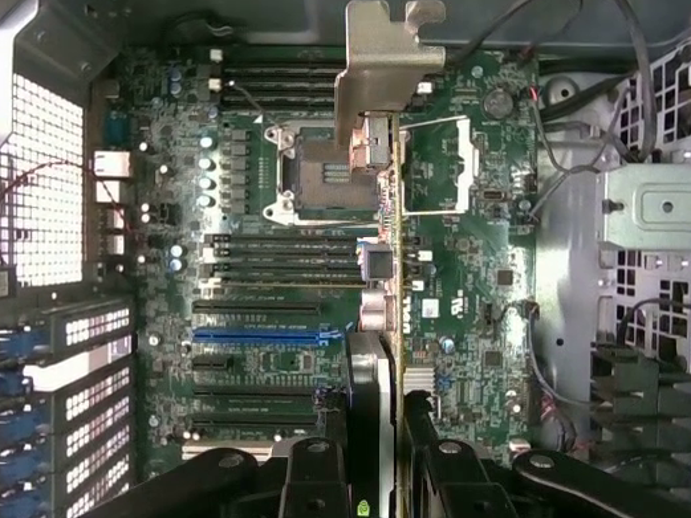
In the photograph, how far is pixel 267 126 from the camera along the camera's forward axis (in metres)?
0.370

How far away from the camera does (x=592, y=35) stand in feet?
1.143

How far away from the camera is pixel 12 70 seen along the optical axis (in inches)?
9.45

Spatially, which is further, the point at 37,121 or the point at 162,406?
the point at 162,406

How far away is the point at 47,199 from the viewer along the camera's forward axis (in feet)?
0.967

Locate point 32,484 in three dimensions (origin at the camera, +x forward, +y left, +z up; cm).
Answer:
(26.3, 15.9, -11.5)

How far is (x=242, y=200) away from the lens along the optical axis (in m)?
0.370

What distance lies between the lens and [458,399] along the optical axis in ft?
1.227

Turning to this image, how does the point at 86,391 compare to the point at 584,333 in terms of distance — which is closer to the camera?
the point at 86,391

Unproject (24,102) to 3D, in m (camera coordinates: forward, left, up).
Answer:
(0.270, 0.168, 0.082)

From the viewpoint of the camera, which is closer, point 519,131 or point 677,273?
point 677,273

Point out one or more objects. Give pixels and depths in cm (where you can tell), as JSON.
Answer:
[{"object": "gpu", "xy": [381, 274]}, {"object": "silver bracket", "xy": [381, 51]}, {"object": "CPU socket", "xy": [321, 168], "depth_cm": 36.9}, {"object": "green motherboard", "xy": [253, 195], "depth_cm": 37.1}]

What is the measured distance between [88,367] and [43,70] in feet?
0.555

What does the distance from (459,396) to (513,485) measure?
0.281 metres

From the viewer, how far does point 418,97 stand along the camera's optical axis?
36.4cm

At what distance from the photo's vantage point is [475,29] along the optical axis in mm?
342

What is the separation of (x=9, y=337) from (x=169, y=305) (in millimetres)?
128

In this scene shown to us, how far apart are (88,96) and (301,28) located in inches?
5.81
